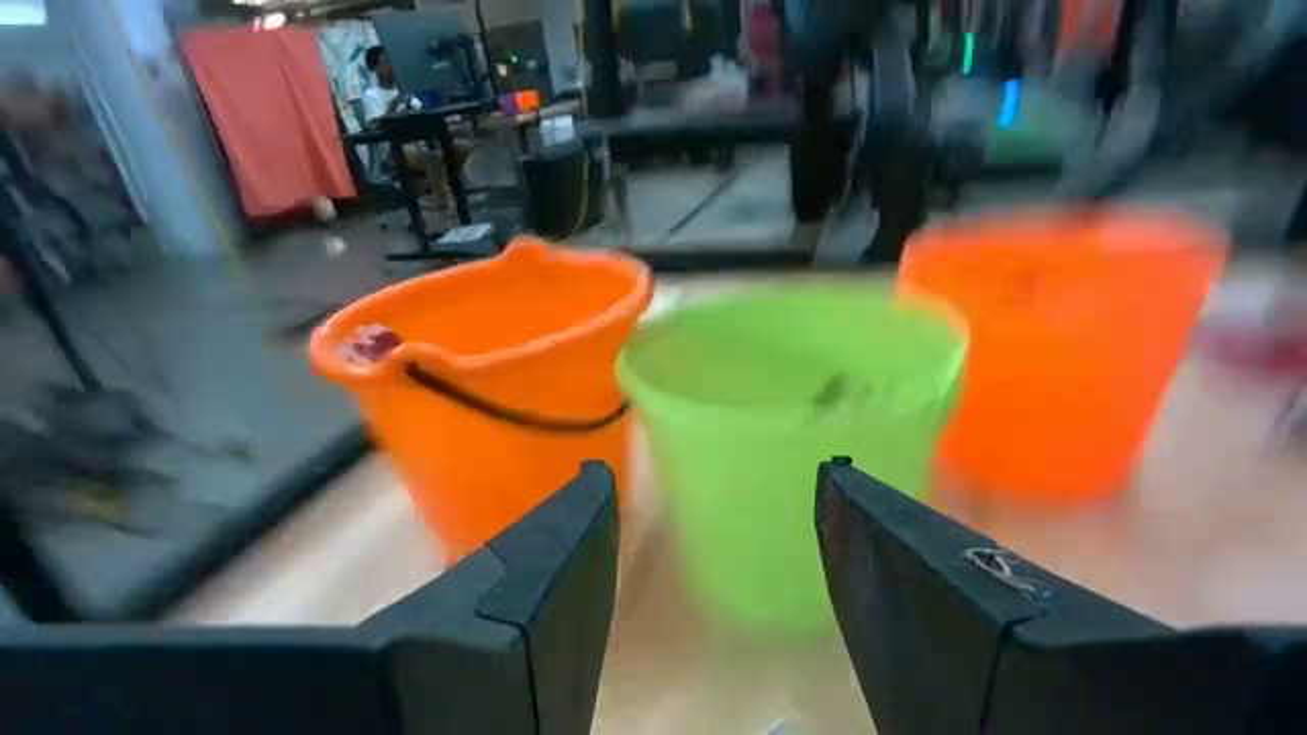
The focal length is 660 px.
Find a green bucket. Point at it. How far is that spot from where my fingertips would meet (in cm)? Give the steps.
Where the fingertips would meet: pixel (720, 489), depth ≈ 11.0 cm
Green bucket: pixel (779, 378), depth ≈ 36.8 cm
Ahead = object depth − fingertip depth = 36.8 − 11.0 = 25.8 cm
Right of the fingertips ≈ 5.6 cm
Down from the fingertips ≈ -1.6 cm
Total distance = √(ahead² + right² + down²) = √(25.8² + 5.6² + (-1.6)²) = 26.4 cm
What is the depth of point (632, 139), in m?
1.110
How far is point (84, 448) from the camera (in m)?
2.598
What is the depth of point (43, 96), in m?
3.805
